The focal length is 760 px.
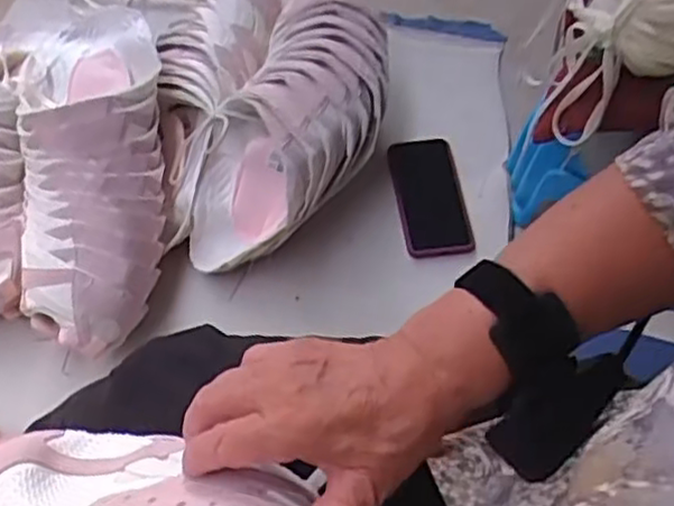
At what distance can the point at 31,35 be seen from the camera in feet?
3.20

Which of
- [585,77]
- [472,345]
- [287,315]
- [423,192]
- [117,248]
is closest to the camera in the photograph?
[472,345]

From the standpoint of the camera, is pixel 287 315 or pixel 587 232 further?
pixel 287 315

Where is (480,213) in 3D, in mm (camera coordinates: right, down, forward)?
(181, -50, 982)

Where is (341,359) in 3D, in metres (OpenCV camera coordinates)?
(0.002, 0.052, 0.374)

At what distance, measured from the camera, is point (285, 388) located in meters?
0.35

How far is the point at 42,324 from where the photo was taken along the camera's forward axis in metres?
0.81

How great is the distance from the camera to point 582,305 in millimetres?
356

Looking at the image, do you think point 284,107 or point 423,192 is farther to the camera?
point 423,192

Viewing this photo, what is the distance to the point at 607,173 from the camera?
0.38 metres

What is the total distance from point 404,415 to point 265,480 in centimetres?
8.0

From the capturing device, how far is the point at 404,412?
1.143ft

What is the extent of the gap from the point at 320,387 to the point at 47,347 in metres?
0.61

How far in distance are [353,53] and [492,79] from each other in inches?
12.27

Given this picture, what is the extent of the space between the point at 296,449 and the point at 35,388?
0.63m

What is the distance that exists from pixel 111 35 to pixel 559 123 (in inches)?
21.86

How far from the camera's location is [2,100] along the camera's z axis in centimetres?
88.4

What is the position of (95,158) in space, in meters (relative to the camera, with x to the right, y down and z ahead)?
(-0.271, -0.106, 0.830)

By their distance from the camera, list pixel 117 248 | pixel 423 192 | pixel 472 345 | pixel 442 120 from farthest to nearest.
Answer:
pixel 442 120, pixel 423 192, pixel 117 248, pixel 472 345

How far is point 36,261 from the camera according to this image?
2.597 ft

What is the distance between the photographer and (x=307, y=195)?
0.85 m

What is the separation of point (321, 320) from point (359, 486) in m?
0.61

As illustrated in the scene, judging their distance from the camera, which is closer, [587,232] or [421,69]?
[587,232]
